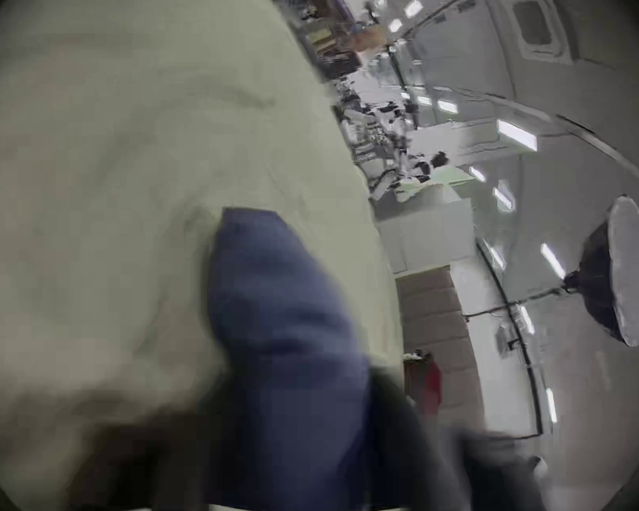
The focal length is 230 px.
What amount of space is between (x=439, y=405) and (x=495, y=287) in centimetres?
721.3

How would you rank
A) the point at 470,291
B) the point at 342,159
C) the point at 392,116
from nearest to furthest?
the point at 342,159, the point at 392,116, the point at 470,291

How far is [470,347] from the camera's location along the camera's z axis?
85.6 cm

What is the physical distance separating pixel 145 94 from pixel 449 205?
346.0 cm

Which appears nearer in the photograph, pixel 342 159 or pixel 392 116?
pixel 342 159

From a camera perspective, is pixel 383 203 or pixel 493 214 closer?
pixel 383 203

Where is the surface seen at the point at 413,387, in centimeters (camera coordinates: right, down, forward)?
(37.5, 51.2, 74.1)

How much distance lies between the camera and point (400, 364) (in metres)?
0.752

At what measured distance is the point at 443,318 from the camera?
1.023 meters

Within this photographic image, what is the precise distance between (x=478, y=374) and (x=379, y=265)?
0.707m

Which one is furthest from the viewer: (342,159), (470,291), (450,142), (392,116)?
(470,291)

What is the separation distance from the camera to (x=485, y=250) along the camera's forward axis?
23.010ft

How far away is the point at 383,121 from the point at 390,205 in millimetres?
1343

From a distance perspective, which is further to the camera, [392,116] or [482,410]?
[392,116]

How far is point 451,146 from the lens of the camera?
4824mm

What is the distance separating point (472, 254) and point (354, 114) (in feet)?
9.512

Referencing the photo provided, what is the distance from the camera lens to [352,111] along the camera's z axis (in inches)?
120.40

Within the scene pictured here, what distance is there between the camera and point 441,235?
312.3cm

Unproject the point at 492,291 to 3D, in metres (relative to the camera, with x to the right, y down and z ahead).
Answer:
(5.474, 1.090, 5.777)

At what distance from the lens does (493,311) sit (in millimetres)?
1353

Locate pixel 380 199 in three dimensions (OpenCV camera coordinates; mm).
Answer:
(1059, -960, 3746)

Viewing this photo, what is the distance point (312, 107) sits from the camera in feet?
1.376

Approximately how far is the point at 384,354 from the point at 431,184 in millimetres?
3645
